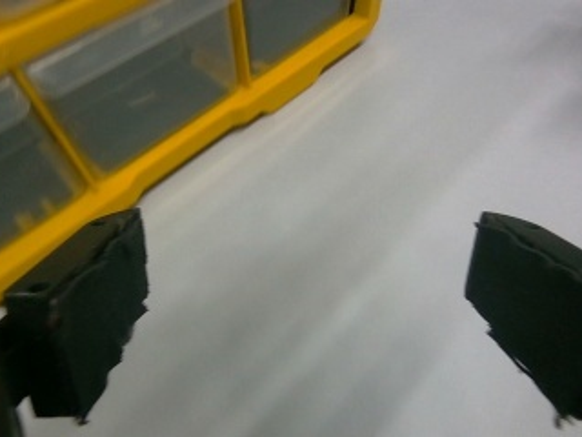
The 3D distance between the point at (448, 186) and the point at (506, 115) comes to 8cm.
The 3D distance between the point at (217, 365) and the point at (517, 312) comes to 15cm.
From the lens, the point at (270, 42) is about 26cm away.
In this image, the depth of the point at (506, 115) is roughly 29cm.
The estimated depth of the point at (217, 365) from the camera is 19cm.
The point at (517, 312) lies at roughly 8cm from the camera.
